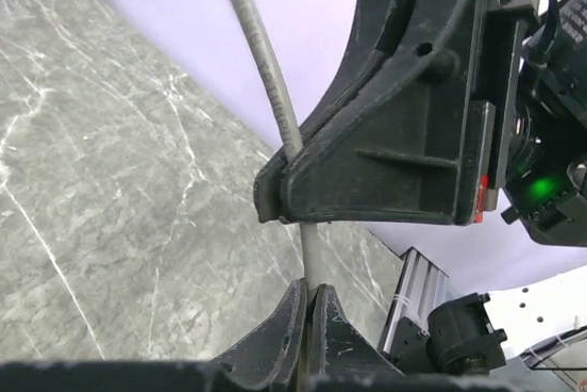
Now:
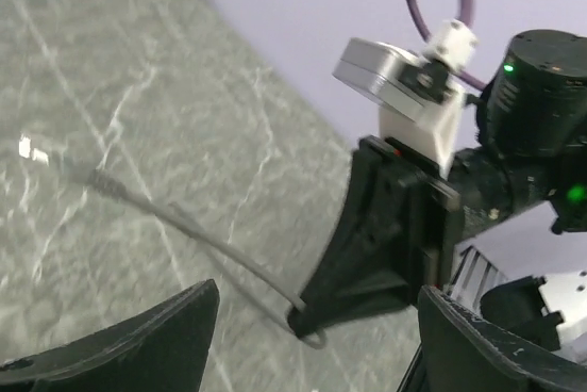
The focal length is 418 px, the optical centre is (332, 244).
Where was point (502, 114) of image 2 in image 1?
moved
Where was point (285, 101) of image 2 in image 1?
[205, 112]
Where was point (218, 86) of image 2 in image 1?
[126, 103]
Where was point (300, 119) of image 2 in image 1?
[224, 131]
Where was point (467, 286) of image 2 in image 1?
[411, 292]
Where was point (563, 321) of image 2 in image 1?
[506, 338]
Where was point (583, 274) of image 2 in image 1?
[524, 291]
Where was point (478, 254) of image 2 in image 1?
[418, 254]
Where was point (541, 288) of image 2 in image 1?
[486, 305]
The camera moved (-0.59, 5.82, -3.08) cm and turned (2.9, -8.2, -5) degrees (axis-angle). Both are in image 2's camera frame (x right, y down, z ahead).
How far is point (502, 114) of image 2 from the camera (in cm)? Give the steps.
In image 1: it moved, so can't triangulate
Estimated depth ~ 24.8 cm
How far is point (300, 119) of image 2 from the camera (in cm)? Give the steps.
In image 1: (224, 131)
Lens distortion: small
Corrected for the turn = (224, 131) rotated by (-2.9, 8.2, 5) degrees = (296, 150)
Disparity in y = 150 - 119 = 31 px
Pixels from centre = 150 - 244 = -94 px
Depth = (focal length * move down - pixels from centre * move ahead) / disparity = (418 * 5.82 - (-94) * (-3.08)) / 31 = (2432.76 - 289.52) / 31 = 2143.24 / 31 = 69.1 cm
